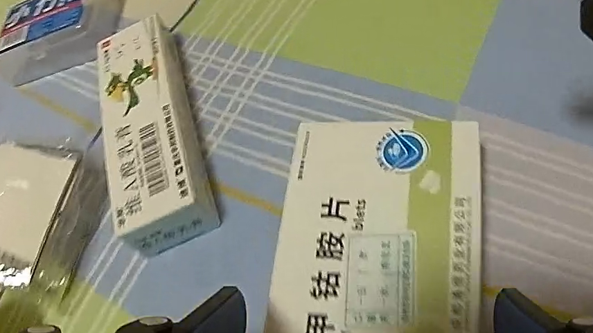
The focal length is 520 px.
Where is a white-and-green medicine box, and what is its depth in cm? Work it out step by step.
Position in the image: (377, 255)
Edges: (272, 274), (481, 283)
Size in the image = √((481 - 272)² + (283 - 274)²) = 209 px
Actual size ≈ 7.0 cm
Depth = focal length × actual size / size in the image = 520 × 7.0 / 209 = 17.4 cm
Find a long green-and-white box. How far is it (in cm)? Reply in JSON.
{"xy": [155, 138], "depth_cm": 21.1}
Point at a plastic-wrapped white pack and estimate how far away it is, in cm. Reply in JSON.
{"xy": [10, 207], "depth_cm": 19.7}
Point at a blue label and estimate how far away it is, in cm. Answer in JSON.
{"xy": [51, 20], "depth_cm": 26.2}
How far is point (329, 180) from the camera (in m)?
0.19
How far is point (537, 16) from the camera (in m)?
0.25
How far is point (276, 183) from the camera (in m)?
0.22
